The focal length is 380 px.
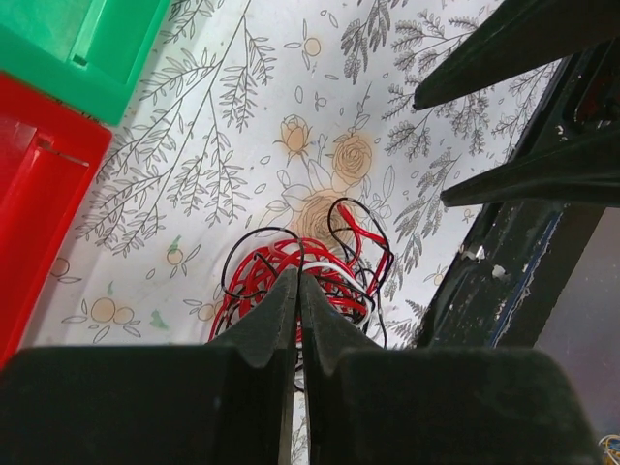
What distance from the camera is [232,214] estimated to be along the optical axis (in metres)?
0.20

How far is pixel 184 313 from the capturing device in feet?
0.67

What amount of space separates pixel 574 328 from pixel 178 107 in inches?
15.92

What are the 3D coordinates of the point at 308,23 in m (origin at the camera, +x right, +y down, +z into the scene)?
(0.003, -0.111, 0.197)

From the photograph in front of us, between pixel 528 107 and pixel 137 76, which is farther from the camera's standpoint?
pixel 528 107

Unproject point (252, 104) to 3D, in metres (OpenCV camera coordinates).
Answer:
(-0.026, -0.068, 0.195)

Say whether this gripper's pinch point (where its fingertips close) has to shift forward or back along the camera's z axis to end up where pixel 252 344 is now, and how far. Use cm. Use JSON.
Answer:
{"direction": "back", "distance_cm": 7.1}

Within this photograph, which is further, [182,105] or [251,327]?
[182,105]

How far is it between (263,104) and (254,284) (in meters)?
0.10

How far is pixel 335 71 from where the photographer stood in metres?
0.21

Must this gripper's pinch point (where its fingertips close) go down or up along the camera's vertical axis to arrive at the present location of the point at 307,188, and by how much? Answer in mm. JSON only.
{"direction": "up", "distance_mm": 45}

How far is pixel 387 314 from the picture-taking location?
0.864 feet

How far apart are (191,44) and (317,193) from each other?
0.10 m

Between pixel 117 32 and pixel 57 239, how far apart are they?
79mm

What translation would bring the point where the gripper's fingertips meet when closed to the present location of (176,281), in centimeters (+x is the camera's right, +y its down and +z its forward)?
(-6.5, 0.6, 5.0)

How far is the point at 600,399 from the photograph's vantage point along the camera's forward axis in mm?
419

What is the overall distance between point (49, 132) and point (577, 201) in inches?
7.14

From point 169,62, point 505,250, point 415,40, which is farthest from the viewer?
point 505,250

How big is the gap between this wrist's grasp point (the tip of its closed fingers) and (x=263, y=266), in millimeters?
67

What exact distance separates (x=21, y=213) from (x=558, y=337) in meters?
0.42

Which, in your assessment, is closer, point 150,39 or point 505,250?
point 150,39

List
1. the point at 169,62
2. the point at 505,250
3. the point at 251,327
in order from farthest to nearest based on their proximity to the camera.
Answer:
the point at 505,250, the point at 169,62, the point at 251,327

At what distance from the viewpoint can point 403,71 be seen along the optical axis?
8.91 inches

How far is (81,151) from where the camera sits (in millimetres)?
136

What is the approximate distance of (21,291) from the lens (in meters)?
0.14

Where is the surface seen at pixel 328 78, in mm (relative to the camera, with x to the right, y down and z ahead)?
(15, -86, 209)

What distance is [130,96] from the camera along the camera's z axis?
144mm
